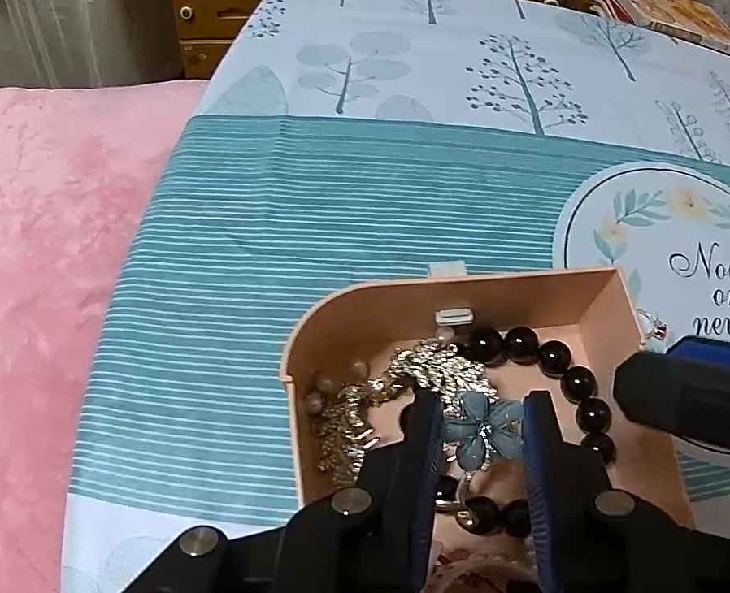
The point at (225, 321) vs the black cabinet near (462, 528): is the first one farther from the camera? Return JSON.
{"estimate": null}
